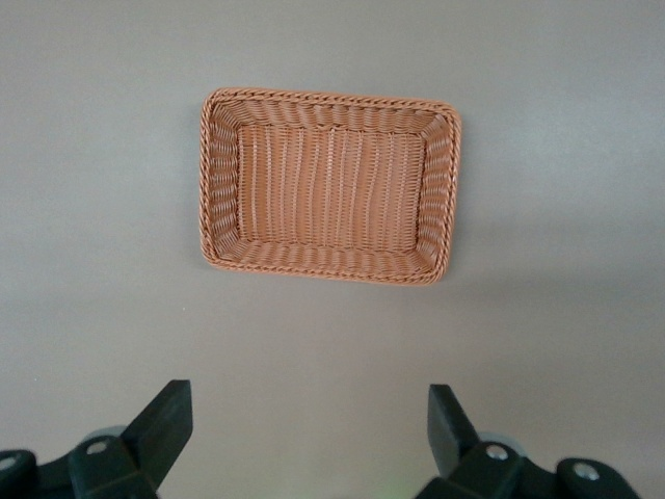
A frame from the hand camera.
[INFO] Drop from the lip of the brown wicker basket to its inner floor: 6 cm
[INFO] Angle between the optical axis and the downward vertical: 9°
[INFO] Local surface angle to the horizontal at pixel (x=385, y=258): 63°
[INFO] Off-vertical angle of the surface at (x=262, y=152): 89°
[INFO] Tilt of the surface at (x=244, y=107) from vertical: 25°
